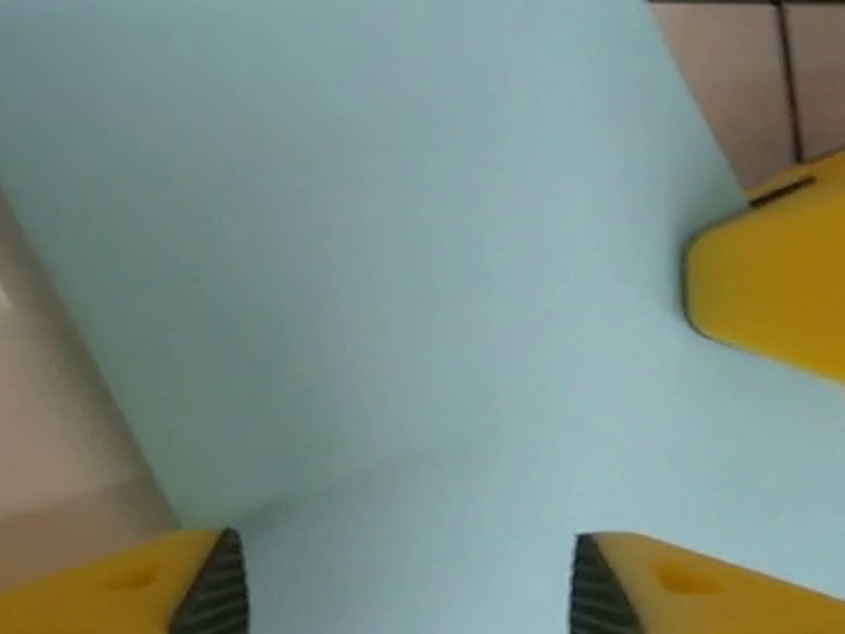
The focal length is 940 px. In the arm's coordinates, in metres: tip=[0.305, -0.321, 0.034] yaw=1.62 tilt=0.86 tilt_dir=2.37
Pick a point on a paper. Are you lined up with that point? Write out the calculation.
Paper: pixel (282, 86)
Where the gripper would land if lowered vertically: (277, 530)
Gap right in the image: about -0.001 m
Gap up in the image: about 0.053 m
Image right, in the arm's axes = (cos(yaw), sin(yaw)) = (cos(1.62), sin(1.62)) = (-0.049, 0.999)
Image up, in the arm's axes = (-sin(yaw), cos(yaw)) = (-0.999, -0.049)
Move = gap right * image right + gap up * image up = -0.001 * (-0.049, 0.999) + 0.053 * (-0.999, -0.049) = (-0.053, -0.004) m
New position = tip + move = (0.305, -0.321) + (-0.053, -0.004) = (0.252, -0.325) m
Length of the move = sqrt((-0.053)^2 + (-0.004)^2) = 0.053 m
Lined up (within 0.02 m)? 0.053 >= 0.02, so no
